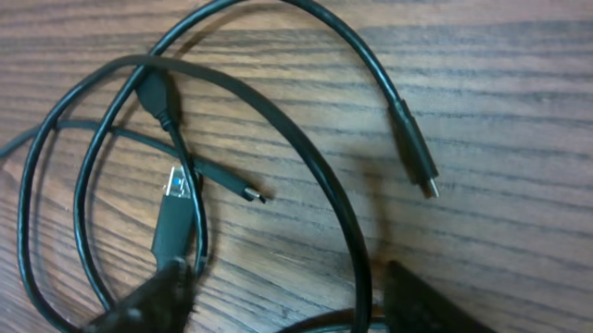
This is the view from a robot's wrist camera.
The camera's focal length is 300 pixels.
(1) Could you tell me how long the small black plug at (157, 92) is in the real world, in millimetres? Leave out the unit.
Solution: 24
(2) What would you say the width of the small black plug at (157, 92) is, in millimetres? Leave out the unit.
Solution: 17
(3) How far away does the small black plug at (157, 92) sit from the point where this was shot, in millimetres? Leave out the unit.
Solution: 137
